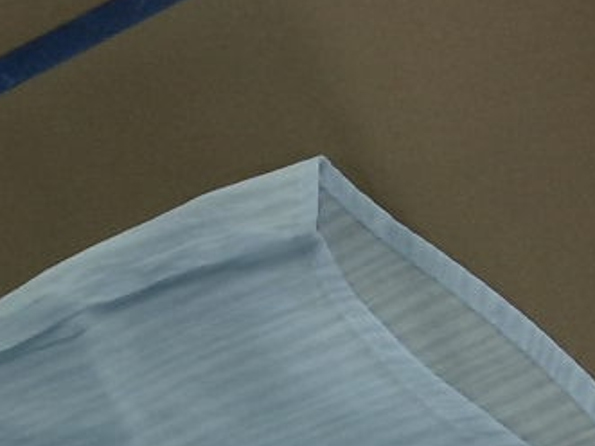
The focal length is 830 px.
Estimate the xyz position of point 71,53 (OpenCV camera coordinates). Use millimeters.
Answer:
(-66, -50, 241)

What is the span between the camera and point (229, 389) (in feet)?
0.781

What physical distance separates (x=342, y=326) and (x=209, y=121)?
0.229 feet

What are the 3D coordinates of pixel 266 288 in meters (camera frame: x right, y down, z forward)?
(-0.009, 0.019, 0.237)

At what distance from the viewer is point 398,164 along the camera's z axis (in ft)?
0.788

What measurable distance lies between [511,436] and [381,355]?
43 millimetres

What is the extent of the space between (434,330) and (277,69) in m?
0.086

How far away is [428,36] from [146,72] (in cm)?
8.0

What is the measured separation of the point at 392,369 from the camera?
23.7cm

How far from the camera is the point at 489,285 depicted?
23.9 centimetres

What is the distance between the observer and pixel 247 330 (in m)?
0.237

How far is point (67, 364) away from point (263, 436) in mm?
61

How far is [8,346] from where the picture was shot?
0.775 ft

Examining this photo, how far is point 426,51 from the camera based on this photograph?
0.241 meters

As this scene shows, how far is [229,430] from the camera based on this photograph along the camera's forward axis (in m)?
0.238

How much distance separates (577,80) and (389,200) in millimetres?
60

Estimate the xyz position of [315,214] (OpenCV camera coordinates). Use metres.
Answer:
(0.005, -0.002, 0.236)

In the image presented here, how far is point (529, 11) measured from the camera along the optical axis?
9.49 inches
